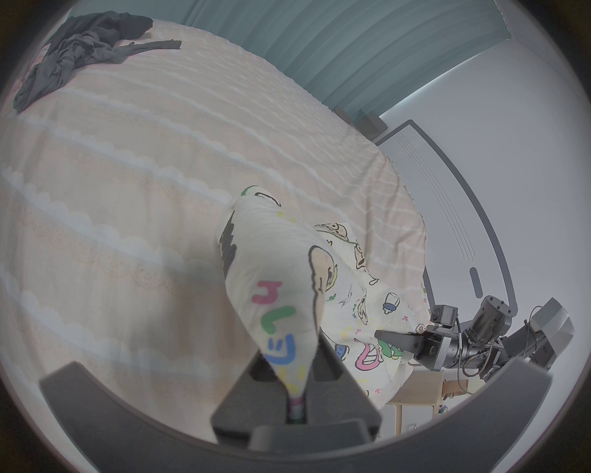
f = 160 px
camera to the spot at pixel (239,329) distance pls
Depth: 4.7 in.
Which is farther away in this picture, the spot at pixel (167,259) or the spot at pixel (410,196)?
The spot at pixel (410,196) lies farther out.
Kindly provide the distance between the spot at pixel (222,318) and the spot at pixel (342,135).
About 34.4 in apart.
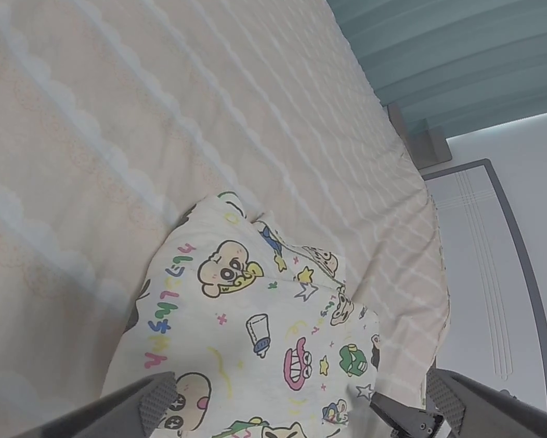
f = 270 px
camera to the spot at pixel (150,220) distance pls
Depth: 7.6 in.
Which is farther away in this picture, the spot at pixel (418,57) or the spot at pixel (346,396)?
The spot at pixel (418,57) lies farther out.
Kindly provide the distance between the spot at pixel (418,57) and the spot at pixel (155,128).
About 61.1 in apart.
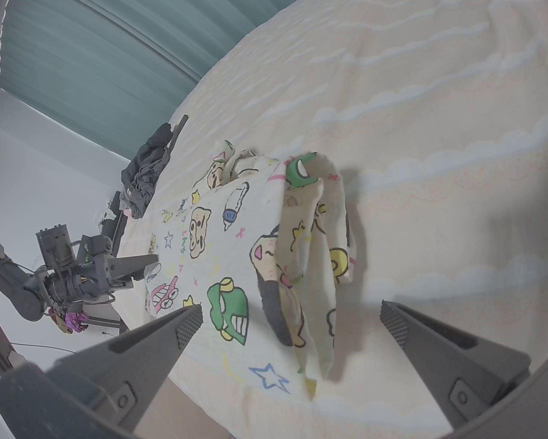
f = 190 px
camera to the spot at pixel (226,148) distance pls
Depth: 8.5 in.
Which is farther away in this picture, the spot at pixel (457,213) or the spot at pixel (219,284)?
The spot at pixel (219,284) lies farther out.
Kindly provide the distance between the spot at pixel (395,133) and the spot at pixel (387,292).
About 4.5 in apart.
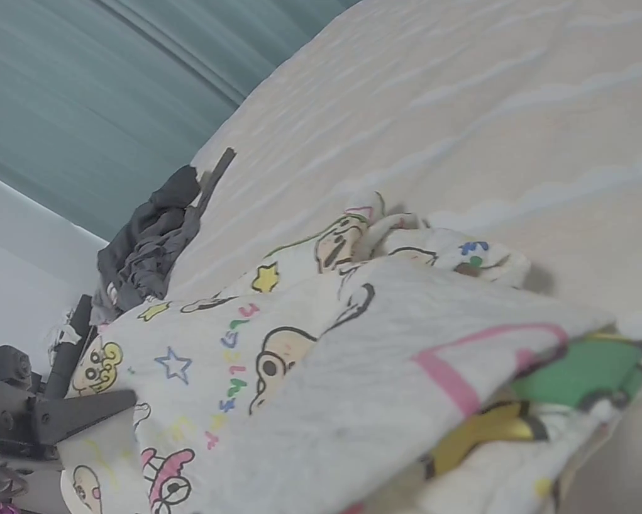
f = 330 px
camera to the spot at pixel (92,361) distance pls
Depth: 7.5 in.
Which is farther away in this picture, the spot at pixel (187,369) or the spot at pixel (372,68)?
The spot at pixel (372,68) lies farther out.
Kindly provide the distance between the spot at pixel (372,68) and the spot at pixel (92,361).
About 18.0 in apart.
